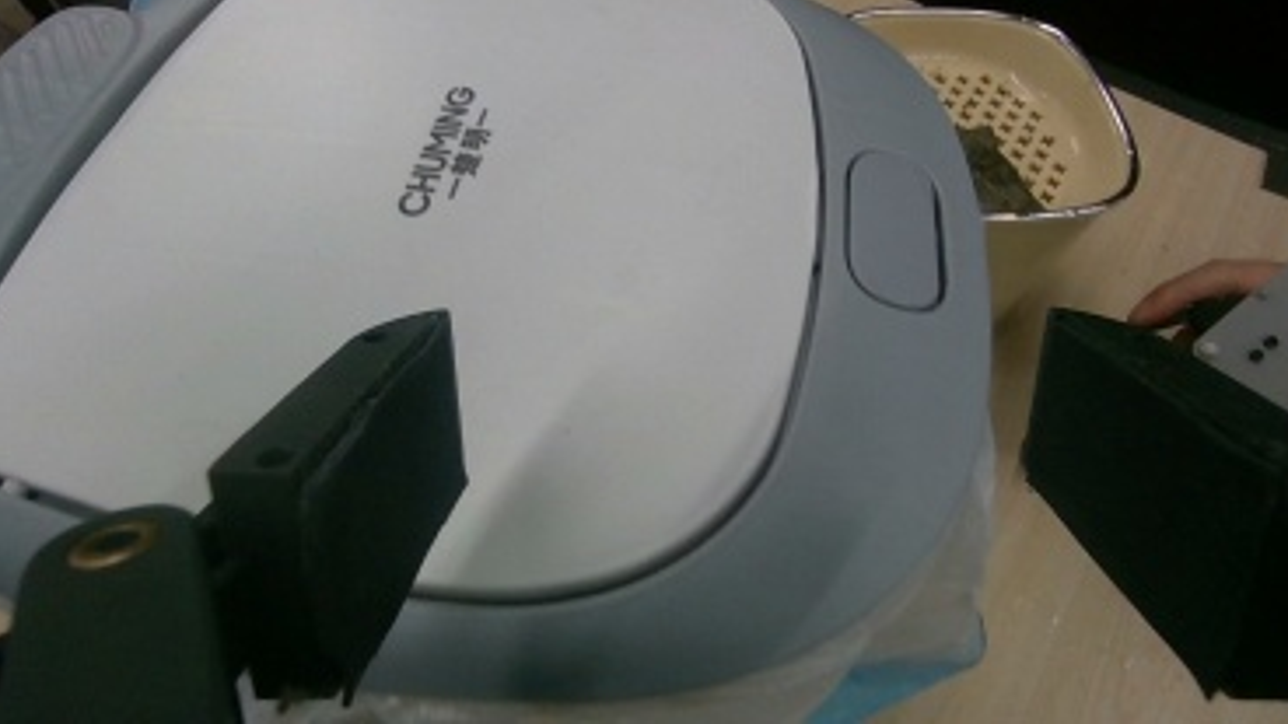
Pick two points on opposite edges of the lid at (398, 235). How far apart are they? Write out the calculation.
True span ≈ 14.6 cm
Edges: (94, 159), (800, 336)
Span in the image = √((800 − 94)² + (336 − 159)²) = 728 px
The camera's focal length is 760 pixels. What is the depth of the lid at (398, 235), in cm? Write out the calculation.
Distance = focal length × true span ÷ span in the image = 760 × 14.6 ÷ 728 = 15.2 cm
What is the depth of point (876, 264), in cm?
15.1
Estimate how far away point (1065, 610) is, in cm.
35.6
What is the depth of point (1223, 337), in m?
0.301
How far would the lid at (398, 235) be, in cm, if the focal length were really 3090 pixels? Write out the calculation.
Distance = focal length × true span ÷ span in the image = 3090 × 14.6 ÷ 728 = 62.0 cm
